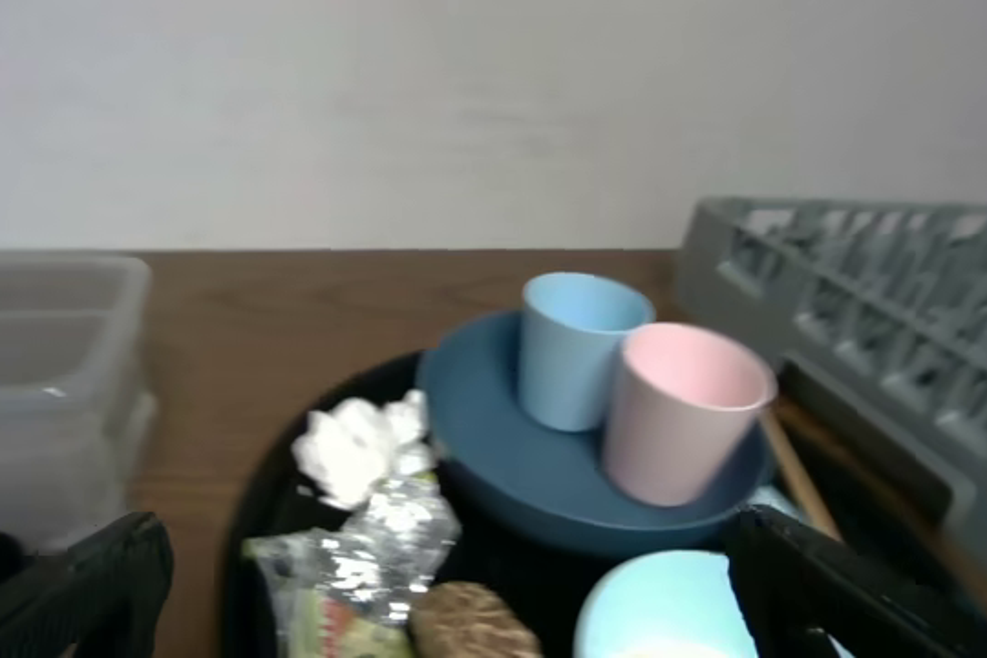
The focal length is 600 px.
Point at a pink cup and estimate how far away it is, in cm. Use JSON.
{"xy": [677, 428], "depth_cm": 28.9}
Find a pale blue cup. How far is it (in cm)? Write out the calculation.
Pixel: (583, 309)
Edge pixels: (532, 418), (600, 279)
Size in pixels = √((600 − 532)² + (418 − 279)²) = 155 px
Actual size ≈ 10.0 cm
Distance from the camera = focal length × actual size / size in pixels = 600 × 10.0 / 155 = 38.7 cm
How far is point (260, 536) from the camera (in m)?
0.285
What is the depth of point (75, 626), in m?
0.072
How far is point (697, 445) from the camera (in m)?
0.293
